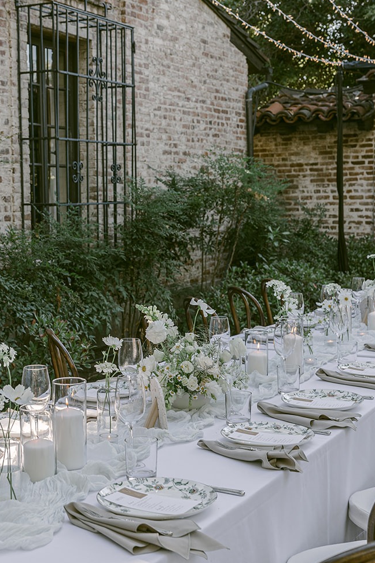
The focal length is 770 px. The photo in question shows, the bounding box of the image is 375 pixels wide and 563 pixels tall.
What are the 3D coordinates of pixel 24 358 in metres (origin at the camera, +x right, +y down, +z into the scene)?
(-1.02, 0.48, 4.85)

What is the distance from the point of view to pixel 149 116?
7.31 metres

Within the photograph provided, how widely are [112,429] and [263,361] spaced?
931 millimetres

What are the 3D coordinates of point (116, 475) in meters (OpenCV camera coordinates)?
(-0.20, 0.54, 2.18)

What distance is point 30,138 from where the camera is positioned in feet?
18.6

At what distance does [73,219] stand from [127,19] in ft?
7.30

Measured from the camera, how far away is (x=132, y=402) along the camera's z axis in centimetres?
231

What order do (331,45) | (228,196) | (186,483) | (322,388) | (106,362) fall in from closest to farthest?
(186,483)
(106,362)
(322,388)
(228,196)
(331,45)

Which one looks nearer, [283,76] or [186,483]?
[186,483]

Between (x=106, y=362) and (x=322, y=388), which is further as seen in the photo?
(x=322, y=388)

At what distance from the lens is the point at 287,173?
9909 mm

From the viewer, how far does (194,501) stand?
1.94 metres

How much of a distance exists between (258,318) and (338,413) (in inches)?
150

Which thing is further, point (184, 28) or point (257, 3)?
point (257, 3)

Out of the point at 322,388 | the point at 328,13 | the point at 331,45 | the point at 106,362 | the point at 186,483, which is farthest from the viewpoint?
the point at 328,13

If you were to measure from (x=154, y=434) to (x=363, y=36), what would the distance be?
1227cm

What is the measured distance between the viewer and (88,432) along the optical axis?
8.15ft

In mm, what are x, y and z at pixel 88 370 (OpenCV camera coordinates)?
(-736, 660, 5756)

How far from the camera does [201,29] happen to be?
318 inches

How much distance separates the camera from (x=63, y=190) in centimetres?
647

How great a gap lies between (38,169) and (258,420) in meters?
3.98

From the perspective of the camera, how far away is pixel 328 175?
9597 mm

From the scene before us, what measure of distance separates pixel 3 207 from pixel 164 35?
2887mm
